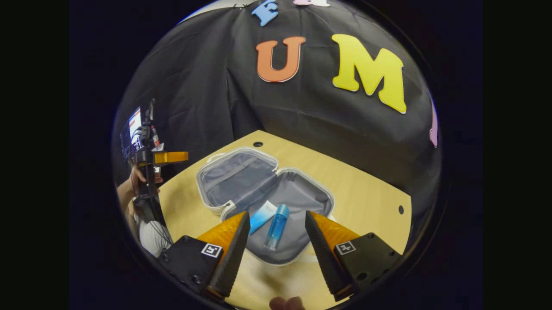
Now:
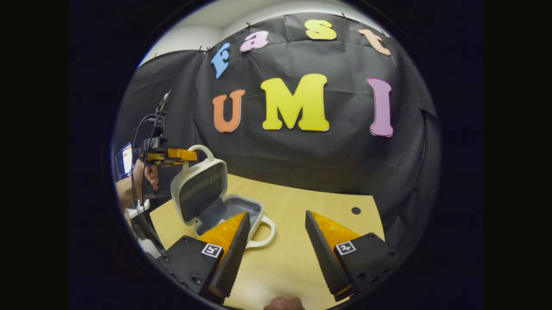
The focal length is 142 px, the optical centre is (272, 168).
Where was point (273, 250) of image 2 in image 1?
hidden
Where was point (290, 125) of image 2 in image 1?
[368, 92]
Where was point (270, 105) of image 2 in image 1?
[345, 60]
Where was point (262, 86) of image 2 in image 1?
[333, 38]
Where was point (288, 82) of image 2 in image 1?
[366, 46]
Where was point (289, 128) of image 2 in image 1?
[367, 94]
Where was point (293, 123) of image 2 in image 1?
[373, 90]
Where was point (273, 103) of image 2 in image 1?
[349, 59]
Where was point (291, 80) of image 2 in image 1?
[370, 45]
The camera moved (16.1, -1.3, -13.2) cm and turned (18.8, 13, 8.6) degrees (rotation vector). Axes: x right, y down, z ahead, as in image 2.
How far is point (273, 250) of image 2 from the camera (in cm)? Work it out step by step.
Match in image 1: hidden, so can't triangulate
Estimated depth ≈ 40.4 cm
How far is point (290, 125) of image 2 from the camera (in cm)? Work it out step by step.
Match in image 1: (368, 92)
Lens distortion: too large to triangulate
Estimated depth ≈ 72.0 cm
